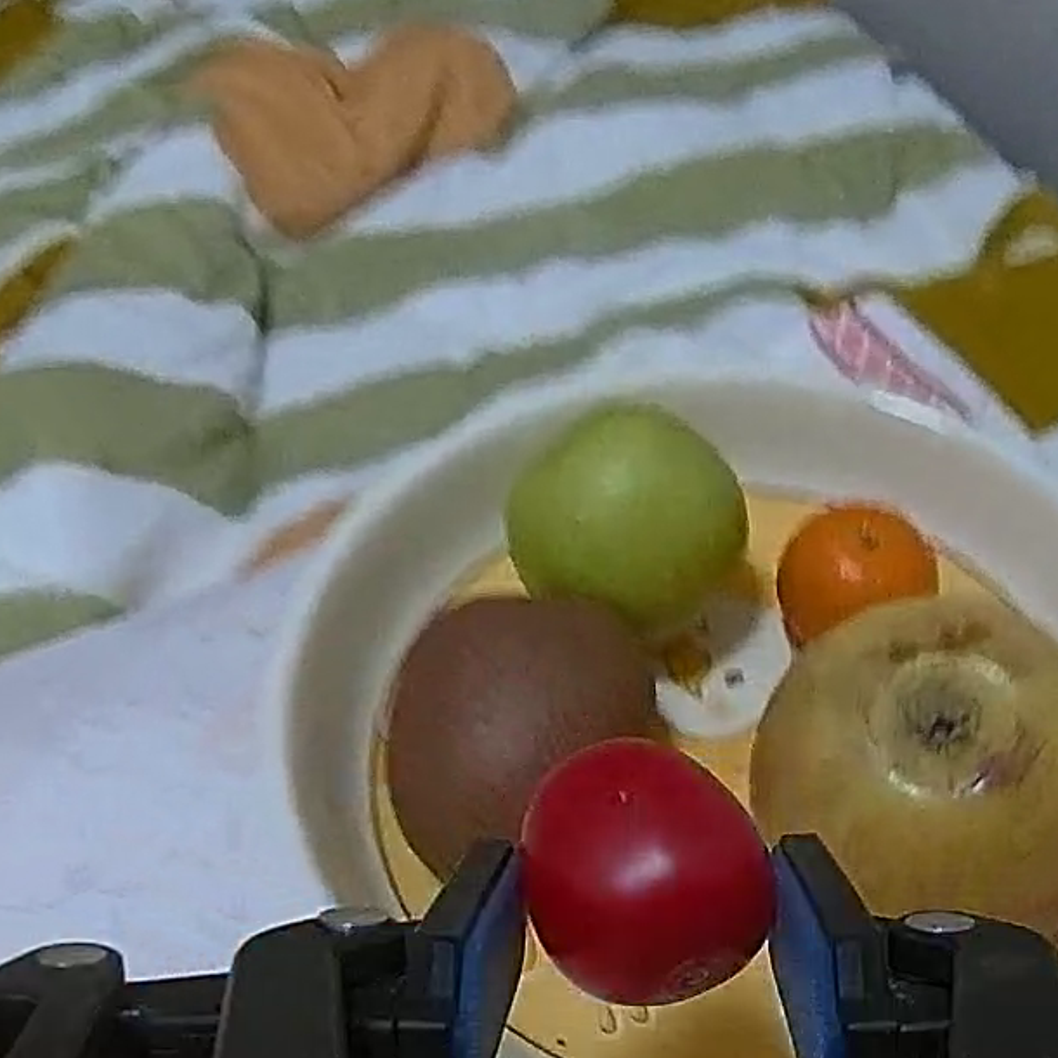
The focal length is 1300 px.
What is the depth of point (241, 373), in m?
0.654
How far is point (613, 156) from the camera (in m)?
0.794
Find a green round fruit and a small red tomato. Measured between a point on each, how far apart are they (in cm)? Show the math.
Green round fruit: at (626, 515), depth ≈ 27.5 cm
Small red tomato: at (646, 868), depth ≈ 14.2 cm
Difference across the image ≈ 4.6 cm
Depth difference = 27.5 - 14.2 = 13.3 cm
Total distance = sqrt(difference across the image^2 + depth difference^2) = sqrt(4.6^2 + 13.3^2) = 14.1 cm
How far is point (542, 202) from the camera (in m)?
0.776
